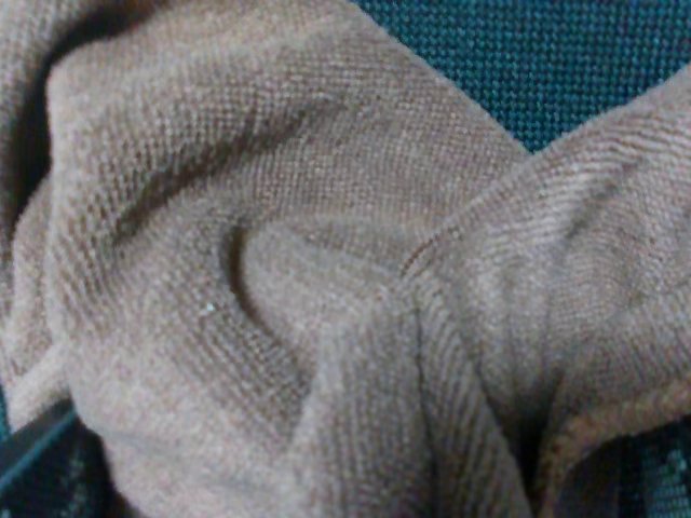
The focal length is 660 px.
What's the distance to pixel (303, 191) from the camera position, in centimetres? 11.0 centimetres
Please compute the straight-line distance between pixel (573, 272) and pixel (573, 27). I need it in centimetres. 5.8 centimetres
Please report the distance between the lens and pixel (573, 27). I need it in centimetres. 13.1 centimetres
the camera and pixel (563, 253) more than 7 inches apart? no
